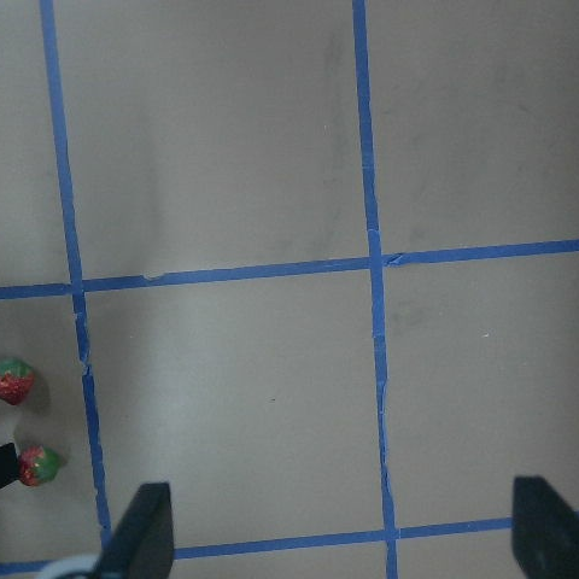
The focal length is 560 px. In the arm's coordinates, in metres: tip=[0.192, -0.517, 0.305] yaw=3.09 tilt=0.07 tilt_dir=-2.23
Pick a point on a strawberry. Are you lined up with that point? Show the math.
Strawberry: at (11, 380)
Spot straight below the gripper: (299, 345)
Error right in the picture ≈ -0.223 m
Error up in the picture ≈ -0.017 m
Picture right, in the arm's axes = (cos(yaw), sin(yaw)) = (cos(3.09), sin(3.09)) = (-0.999, 0.052)
Picture up, in the arm's axes = (-sin(yaw), cos(yaw)) = (-0.052, -0.999)
Move = error right · picture right + error up · picture up = -0.223 · (-0.999, 0.052) + (-0.017) · (-0.052, -0.999) = (0.224, 0.005) m
Goal = tip + move = (0.192, -0.517) + (0.224, 0.005) = (0.416, -0.512) m
Length of the move = √(0.224² + 0.005²) = 0.224 m
Lined up (within 0.02 m)? 0.224 ≥ 0.02, so no
